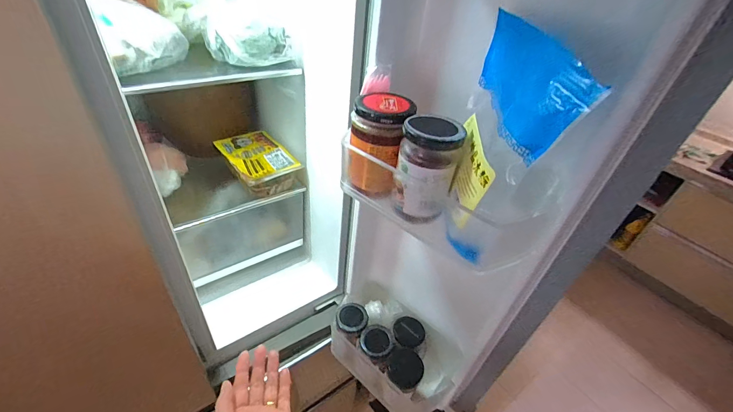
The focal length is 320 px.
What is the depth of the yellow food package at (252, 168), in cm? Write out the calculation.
Opposite edges: (238, 135), (286, 190)
True span ≈ 16.1 cm
Apparent span = sqrt((286 - 238)^2 + (190 - 135)^2) = 73 px
Depth = focal length * true span / apparent span = 320 * 16.1 / 73 = 70.6 cm
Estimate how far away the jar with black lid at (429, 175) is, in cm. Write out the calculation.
Opposite edges: (437, 115), (419, 222)
True span ≈ 10.9 cm
Apparent span = sqrt((437 - 419)^2 + (222 - 115)^2) = 109 px
Depth = focal length * true span / apparent span = 320 * 10.9 / 109 = 32.0 cm
